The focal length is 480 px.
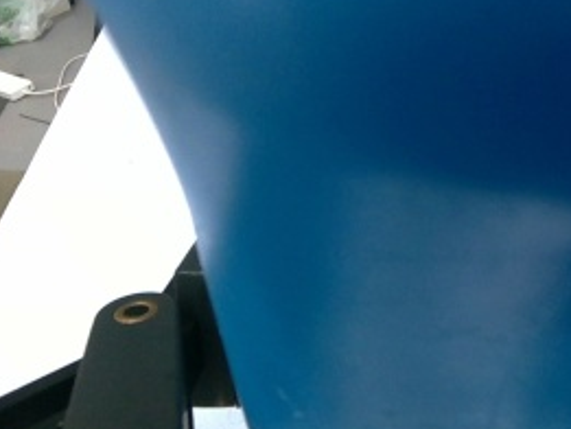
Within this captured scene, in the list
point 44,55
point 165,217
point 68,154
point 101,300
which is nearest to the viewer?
point 101,300

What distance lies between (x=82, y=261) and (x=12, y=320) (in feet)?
0.11

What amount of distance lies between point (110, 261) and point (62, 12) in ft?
7.58

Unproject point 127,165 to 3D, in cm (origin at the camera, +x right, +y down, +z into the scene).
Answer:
(-8.2, -2.6, 26.3)

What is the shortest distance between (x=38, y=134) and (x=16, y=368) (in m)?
1.50

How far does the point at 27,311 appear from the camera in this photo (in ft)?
0.66

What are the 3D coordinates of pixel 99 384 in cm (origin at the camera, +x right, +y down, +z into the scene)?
(-2.3, 2.2, 6.5)

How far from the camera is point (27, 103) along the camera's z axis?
5.356 ft

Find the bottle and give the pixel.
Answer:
(447, 156)

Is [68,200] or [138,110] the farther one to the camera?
[138,110]

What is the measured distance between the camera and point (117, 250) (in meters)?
0.22

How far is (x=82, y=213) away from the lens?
0.24m

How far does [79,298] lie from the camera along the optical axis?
0.670ft

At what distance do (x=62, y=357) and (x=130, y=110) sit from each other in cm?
16.4

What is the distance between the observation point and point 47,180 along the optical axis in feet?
0.85

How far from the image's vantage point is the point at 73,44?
6.358 ft

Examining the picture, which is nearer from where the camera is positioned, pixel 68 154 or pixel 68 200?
pixel 68 200

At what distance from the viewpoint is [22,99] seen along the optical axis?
1.66 m
